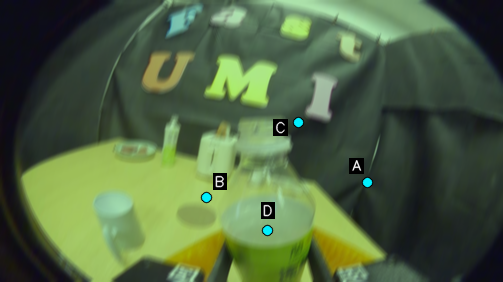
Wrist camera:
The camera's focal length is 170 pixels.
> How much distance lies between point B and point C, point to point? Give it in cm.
Approximately 63.4 cm.
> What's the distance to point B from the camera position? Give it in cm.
It's roughly 44.3 cm from the lens.
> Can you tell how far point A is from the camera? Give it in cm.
That's 81.4 cm.
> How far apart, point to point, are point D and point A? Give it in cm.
103.4 cm or so.
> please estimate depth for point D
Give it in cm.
7.3 cm.
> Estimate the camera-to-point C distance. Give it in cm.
86.2 cm or so.
